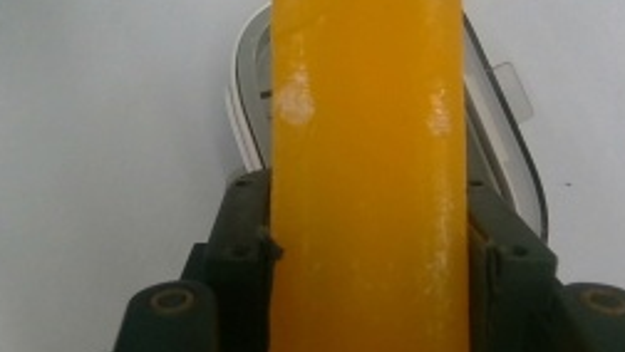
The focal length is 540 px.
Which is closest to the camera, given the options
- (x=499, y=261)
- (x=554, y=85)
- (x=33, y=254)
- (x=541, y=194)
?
(x=499, y=261)

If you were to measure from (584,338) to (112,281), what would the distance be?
19.2cm

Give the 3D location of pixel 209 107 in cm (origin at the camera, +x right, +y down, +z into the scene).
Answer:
(-4.4, -2.9, 23.1)

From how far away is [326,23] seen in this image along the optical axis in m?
0.08

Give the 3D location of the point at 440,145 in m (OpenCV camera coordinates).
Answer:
(0.018, -0.004, 0.078)

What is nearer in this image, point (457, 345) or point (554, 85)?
point (457, 345)

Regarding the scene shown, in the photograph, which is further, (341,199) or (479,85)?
(479,85)

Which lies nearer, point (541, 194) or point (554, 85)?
point (541, 194)

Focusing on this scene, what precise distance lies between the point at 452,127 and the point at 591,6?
21.0cm

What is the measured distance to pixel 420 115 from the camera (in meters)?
0.08

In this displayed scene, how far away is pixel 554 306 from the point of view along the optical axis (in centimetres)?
7.1

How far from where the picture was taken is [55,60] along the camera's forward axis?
23.3cm

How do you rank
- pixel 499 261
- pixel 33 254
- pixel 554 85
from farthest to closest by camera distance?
pixel 554 85 > pixel 33 254 > pixel 499 261

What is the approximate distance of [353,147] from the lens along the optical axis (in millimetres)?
79

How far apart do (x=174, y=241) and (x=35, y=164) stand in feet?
0.22

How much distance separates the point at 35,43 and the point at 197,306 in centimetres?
21.0

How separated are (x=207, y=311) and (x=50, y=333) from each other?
0.18 m

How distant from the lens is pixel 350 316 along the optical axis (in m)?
0.08

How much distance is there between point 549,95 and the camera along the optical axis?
0.24 meters

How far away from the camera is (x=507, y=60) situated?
238mm

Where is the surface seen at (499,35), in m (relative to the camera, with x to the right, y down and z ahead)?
(0.084, -0.063, 0.242)

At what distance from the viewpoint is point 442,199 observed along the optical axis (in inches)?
3.09

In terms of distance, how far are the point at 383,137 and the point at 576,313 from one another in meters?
0.03
